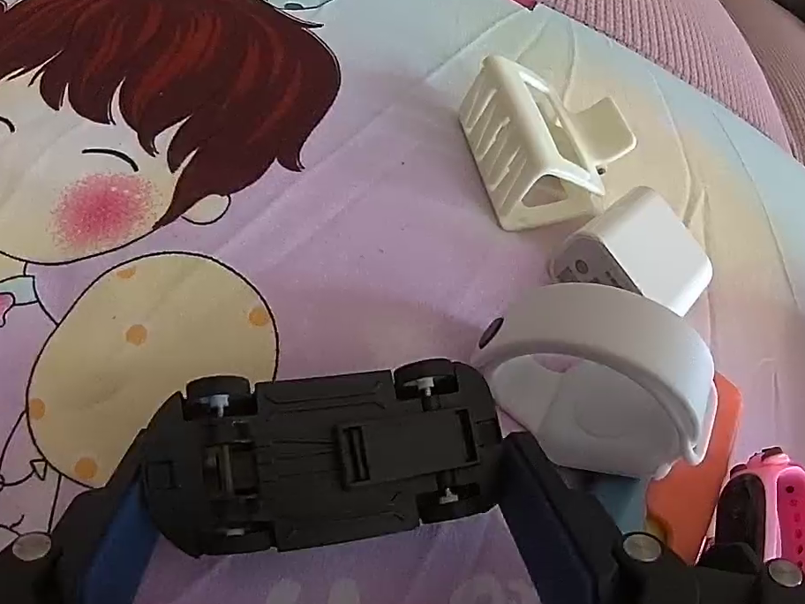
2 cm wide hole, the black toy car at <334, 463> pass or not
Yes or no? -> No
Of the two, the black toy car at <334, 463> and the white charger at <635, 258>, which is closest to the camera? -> The black toy car
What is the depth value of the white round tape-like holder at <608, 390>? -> 113 mm
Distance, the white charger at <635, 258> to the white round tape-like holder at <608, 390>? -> 48 mm
